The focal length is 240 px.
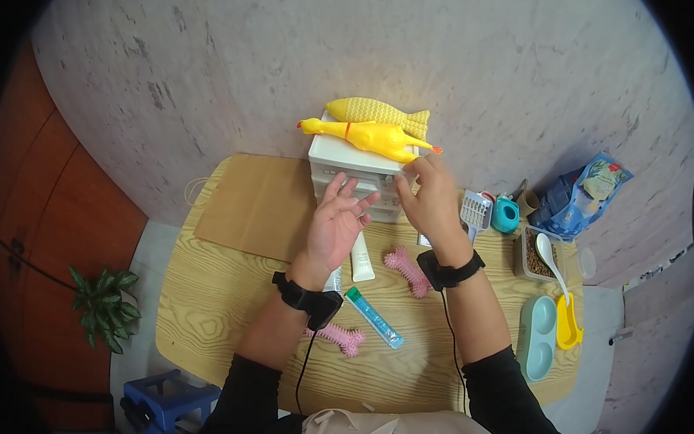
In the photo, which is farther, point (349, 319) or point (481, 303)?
point (349, 319)

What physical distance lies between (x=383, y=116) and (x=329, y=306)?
1.097 feet

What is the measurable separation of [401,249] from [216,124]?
1.849 ft

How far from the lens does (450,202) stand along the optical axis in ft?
1.049

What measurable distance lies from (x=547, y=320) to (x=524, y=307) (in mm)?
78

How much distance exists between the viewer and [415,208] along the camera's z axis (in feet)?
1.084

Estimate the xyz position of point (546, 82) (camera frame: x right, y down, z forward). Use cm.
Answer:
(36.8, -24.8, 26.8)

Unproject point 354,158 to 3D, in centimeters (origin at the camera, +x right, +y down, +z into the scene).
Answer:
(1.2, -10.0, 40.1)

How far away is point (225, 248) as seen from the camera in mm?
500

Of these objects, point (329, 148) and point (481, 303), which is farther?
point (329, 148)

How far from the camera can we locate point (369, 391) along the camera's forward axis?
37.5 centimetres

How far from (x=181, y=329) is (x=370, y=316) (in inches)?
17.24

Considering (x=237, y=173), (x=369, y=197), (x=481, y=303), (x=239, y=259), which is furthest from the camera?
(x=237, y=173)

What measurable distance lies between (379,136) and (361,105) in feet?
0.275

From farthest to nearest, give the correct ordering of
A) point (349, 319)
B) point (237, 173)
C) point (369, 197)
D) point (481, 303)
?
point (237, 173) → point (349, 319) → point (369, 197) → point (481, 303)

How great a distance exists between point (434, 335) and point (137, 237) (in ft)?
6.351

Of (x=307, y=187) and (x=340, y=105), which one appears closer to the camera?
(x=340, y=105)

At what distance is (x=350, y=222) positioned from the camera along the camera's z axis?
0.392 metres

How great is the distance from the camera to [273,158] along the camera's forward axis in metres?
0.609

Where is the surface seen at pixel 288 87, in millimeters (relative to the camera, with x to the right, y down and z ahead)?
(-120, -262, 423)

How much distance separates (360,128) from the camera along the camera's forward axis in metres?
0.379

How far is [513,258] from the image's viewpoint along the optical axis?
489 millimetres

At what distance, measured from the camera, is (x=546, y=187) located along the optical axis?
0.476 meters
